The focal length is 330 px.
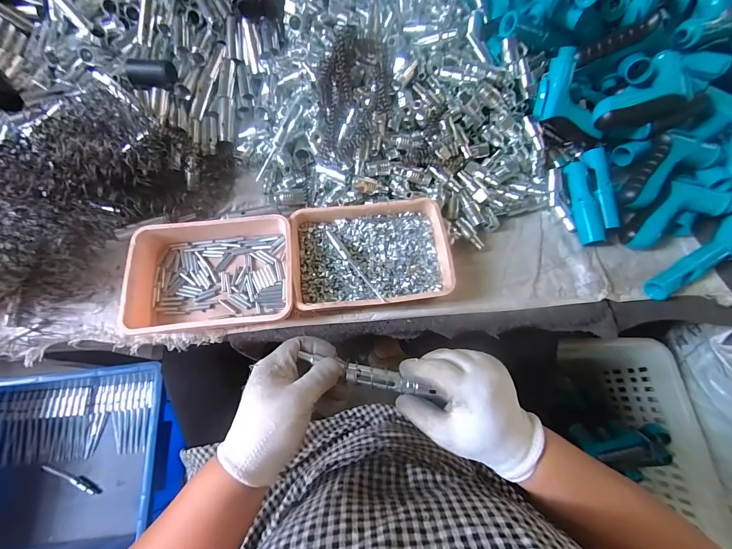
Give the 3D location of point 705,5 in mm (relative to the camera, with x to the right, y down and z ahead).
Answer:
(497, -394, 483)

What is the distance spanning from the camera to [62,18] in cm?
55.5

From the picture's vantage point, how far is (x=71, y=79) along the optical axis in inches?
20.58

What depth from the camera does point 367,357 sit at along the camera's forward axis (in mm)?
910

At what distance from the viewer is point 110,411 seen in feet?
2.19

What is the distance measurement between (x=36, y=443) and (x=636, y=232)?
1.10 meters

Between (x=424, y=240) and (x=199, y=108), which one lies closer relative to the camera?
(x=424, y=240)

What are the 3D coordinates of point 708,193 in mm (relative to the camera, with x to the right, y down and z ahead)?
(474, -113, 457)

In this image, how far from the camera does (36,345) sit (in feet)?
1.33

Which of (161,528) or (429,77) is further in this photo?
(429,77)

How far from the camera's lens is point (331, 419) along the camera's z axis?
50.7 centimetres

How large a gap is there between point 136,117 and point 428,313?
0.48m

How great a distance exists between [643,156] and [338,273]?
46.0 cm

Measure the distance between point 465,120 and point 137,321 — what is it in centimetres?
50.9

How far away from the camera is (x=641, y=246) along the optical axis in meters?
0.46

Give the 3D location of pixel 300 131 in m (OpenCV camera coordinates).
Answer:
(-0.096, -0.211, 0.486)

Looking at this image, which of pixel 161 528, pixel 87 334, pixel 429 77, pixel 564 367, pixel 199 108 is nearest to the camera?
pixel 161 528

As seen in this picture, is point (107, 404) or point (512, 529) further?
point (107, 404)

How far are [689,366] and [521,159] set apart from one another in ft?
2.01

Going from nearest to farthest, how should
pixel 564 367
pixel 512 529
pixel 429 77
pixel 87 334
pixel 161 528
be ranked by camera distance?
pixel 512 529 < pixel 161 528 < pixel 87 334 < pixel 429 77 < pixel 564 367

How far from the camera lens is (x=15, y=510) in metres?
0.60

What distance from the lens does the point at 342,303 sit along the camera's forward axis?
394 mm

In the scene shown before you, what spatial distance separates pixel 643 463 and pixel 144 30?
124.0 cm
